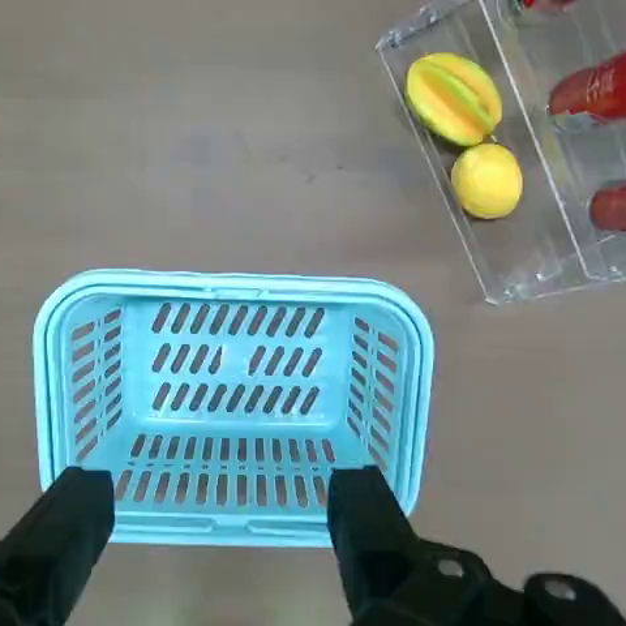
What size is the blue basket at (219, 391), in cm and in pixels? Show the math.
True size ~ 31.9 cm
Opposite edges: (37, 403), (427, 415)
Apparent size = sqrt((427 - 37)**2 + (415 - 403)**2) = 390 px
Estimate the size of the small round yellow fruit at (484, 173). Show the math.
True size ~ 7.6 cm
Opposite edges: (475, 148), (501, 217)
Apparent size = sqrt((501 - 475)**2 + (217 - 148)**2) = 74 px
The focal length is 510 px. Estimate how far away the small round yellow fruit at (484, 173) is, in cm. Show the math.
Depth = focal length * true size / apparent size = 510 * 7.6 / 74 = 52.4 cm
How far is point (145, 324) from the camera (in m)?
0.578
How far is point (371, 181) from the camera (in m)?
0.555
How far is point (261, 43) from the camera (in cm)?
52.7
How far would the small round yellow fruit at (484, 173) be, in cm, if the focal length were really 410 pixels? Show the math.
Depth = focal length * true size / apparent size = 410 * 7.6 / 74 = 42.1 cm
